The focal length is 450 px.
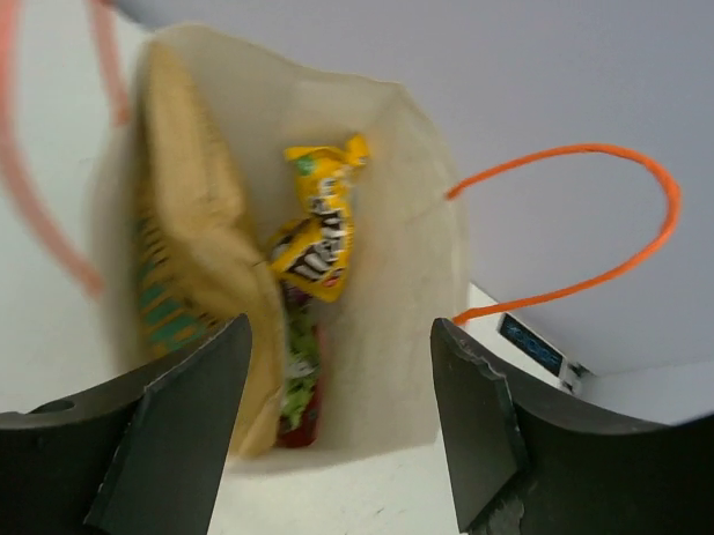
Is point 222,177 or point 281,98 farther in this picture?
point 281,98

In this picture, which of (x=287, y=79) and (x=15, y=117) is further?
(x=15, y=117)

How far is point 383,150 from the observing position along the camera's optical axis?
0.944ft

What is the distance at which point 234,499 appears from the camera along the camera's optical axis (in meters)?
0.38

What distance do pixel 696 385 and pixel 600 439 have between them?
577 millimetres

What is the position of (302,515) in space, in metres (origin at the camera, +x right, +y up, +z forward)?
(-0.049, -0.224, 0.401)

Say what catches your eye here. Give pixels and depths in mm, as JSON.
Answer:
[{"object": "orange loop handle", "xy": [635, 213], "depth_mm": 410}, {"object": "paper bag", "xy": [394, 224], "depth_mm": 295}]

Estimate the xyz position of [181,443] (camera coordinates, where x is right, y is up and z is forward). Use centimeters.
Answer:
(-3.5, -3.5, 9.0)

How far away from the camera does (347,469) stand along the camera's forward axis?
17.02 inches

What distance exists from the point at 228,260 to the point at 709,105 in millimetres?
348

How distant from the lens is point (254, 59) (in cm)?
23.3

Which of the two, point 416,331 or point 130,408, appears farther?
point 416,331

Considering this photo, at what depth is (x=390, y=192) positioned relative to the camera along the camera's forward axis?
0.961 ft

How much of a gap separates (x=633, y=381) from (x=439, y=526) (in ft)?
1.02

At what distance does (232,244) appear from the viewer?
0.21m

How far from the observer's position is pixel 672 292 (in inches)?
17.91

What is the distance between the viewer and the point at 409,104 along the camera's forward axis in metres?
0.26

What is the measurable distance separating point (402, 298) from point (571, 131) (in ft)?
0.76
